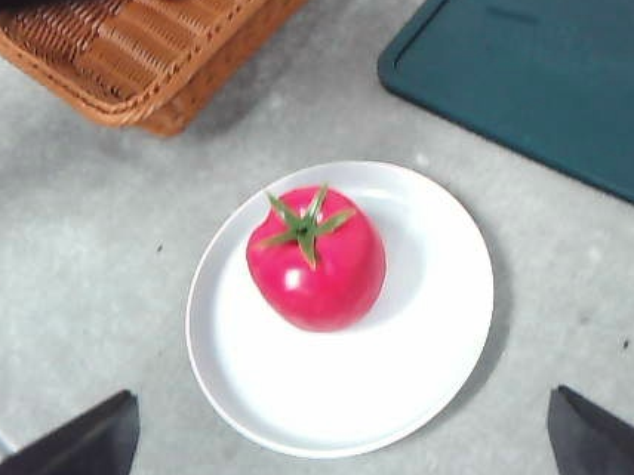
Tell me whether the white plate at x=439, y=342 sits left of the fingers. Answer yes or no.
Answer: no
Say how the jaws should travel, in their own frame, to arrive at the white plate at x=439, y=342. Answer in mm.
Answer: right: 54, then down: 115, then forward: 231
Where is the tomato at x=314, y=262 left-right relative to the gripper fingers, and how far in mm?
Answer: left: 16
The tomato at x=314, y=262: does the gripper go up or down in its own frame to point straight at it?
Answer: down
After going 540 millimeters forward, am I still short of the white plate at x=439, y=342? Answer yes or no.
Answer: no
